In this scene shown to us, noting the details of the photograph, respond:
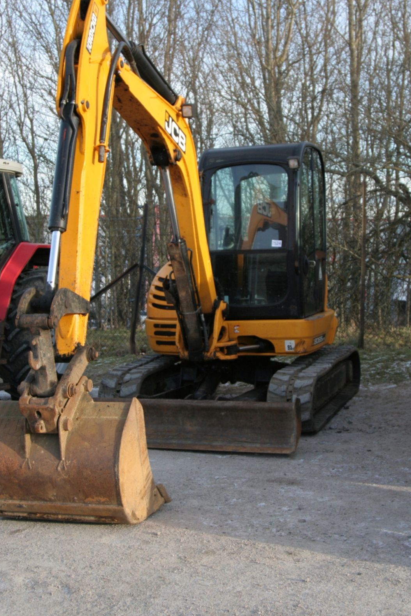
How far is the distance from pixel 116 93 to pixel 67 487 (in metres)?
2.98

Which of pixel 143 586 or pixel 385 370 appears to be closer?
pixel 143 586

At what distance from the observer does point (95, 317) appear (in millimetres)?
12959

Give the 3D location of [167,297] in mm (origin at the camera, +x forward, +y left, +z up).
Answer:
(6760, 348, 98)

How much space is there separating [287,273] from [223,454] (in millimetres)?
1921

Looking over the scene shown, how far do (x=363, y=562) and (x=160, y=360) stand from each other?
4.11 m

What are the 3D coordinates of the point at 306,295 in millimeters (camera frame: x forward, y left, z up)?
(7157, -977, 119)

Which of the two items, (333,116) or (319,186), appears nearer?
(319,186)

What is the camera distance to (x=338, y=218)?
12.3 m

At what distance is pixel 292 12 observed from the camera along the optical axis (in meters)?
16.9

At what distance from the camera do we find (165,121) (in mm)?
6023

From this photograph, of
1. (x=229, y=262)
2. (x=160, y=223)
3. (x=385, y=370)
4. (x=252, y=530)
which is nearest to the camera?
(x=252, y=530)

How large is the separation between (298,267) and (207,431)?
1895 mm

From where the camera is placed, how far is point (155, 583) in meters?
3.44

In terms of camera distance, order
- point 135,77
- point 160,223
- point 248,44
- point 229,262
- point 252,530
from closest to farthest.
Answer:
point 252,530
point 135,77
point 229,262
point 160,223
point 248,44

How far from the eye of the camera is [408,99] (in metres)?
13.7

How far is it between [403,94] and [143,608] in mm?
12739

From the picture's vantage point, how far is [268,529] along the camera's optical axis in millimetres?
4159

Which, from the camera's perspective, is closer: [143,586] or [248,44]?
[143,586]

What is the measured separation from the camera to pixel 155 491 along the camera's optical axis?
4459 millimetres

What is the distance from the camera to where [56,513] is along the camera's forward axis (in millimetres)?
4115

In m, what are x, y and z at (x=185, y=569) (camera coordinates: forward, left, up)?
(3.60, 0.10, -1.27)

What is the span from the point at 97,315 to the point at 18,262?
5.12 m
